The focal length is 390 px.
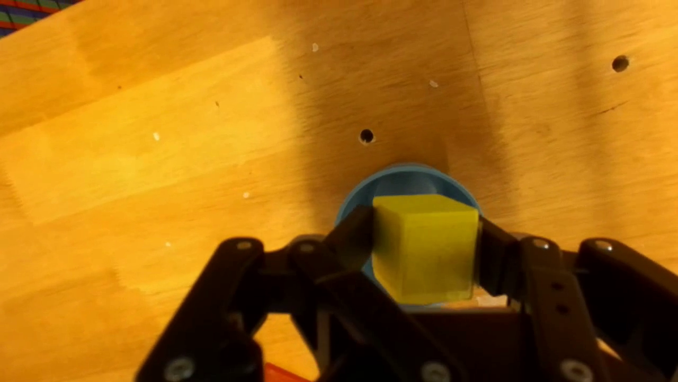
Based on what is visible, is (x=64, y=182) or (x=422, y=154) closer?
(x=422, y=154)

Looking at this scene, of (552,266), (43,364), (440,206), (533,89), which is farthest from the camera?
(43,364)

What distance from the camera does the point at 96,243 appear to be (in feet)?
1.116

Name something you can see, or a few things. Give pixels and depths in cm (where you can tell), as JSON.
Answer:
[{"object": "yellow block", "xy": [436, 254], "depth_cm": 14.5}, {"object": "light-blue cup", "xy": [407, 170]}]

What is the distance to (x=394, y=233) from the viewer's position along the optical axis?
14.7cm

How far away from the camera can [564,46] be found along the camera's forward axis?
24.1 cm

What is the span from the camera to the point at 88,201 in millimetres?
333

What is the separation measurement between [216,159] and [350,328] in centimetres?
24.5

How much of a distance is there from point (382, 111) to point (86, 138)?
24.4 cm

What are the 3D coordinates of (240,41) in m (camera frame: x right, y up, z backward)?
(-0.072, 0.109, -0.279)

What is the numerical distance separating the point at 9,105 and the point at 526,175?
413 mm

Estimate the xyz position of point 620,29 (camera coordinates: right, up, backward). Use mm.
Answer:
(168, 98, -234)

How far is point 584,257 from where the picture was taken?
0.399ft

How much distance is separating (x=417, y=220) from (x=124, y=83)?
0.271 meters

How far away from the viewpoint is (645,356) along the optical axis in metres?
0.108

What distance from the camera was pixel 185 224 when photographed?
0.319 m

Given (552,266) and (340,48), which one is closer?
(552,266)

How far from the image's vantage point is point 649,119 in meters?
0.242
